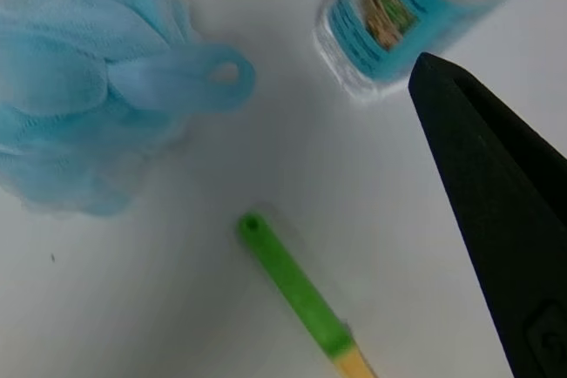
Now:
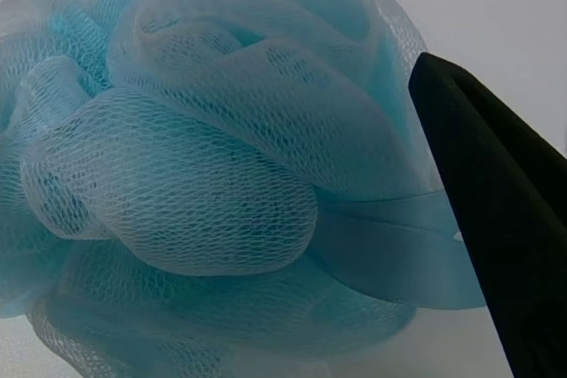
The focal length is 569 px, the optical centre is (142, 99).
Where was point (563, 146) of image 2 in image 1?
[323, 28]
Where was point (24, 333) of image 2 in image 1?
out of view
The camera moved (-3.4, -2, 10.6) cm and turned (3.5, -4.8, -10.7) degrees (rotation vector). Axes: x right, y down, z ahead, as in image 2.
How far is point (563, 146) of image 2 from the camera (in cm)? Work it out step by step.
Match in image 1: (323, 28)
Lens distortion: small
Without the rotation = (323, 28) rotated by (-3.5, 4.8, 10.7) degrees = (383, 101)
Disparity in x = 383 - 563 = -180 px
Pixels from centre = 383 - 142 = 241 px
Depth = (focal length * move right - pixels from centre * move ahead) / disparity = (569 * (-3.4) - 241 * 10.6) / (-180) = (-1934.6 - 2554.6) / (-180) = -4489.2 / (-180) = 24.9 cm
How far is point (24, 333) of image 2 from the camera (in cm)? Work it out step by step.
Match in image 1: out of view, so can't triangulate
Depth ~ 20.2 cm
